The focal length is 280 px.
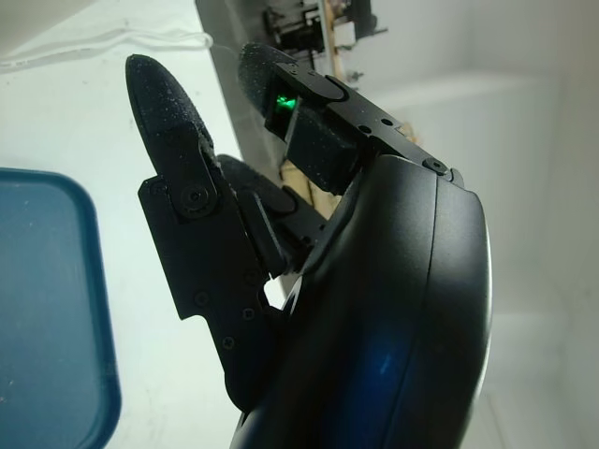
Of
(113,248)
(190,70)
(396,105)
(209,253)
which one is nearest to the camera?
(209,253)

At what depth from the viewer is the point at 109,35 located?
0.292m

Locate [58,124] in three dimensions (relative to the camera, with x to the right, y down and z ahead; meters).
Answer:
(-0.193, -0.079, 0.233)

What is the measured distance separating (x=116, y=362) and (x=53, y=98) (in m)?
0.240

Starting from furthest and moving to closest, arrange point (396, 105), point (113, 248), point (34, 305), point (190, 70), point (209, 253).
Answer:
point (396, 105) > point (190, 70) > point (113, 248) > point (34, 305) > point (209, 253)

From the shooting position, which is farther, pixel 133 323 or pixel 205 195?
pixel 133 323

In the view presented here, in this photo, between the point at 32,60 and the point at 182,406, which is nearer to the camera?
the point at 32,60

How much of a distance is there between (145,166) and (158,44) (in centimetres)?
17.7

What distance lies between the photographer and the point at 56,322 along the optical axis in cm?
21.9

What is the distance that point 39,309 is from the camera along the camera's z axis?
0.684 ft

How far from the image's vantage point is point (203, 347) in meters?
0.403

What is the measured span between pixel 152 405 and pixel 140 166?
0.873 ft

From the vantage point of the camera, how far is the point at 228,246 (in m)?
0.073

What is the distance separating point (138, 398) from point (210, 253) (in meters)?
0.317

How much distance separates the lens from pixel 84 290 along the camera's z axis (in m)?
0.242

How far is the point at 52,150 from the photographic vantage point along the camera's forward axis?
226 mm

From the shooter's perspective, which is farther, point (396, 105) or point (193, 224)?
point (396, 105)

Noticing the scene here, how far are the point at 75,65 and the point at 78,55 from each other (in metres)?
0.012

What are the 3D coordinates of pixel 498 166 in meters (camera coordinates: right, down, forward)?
(2.272, -0.582, 3.037)

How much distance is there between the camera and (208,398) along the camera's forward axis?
0.407m

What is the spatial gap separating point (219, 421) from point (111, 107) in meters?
0.456

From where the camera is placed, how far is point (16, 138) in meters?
0.201

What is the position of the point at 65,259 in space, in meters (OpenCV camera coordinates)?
(-0.183, 0.033, 0.229)
